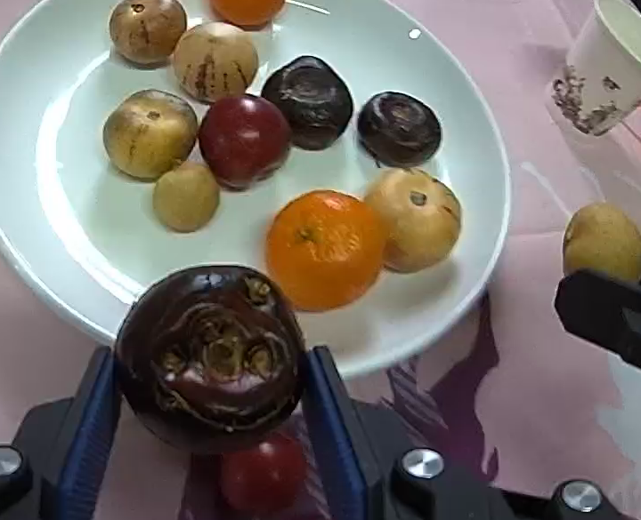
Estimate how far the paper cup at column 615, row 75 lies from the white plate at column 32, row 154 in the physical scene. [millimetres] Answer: Around 327 mm, point to point.
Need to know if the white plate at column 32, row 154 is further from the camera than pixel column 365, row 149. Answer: no
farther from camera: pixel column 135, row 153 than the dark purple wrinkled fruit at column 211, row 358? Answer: yes
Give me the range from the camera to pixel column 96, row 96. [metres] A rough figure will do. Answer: About 0.24 m from the camera.
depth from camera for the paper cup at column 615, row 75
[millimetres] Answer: That's 288 mm.
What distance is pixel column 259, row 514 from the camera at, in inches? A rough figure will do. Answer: That's 7 in.
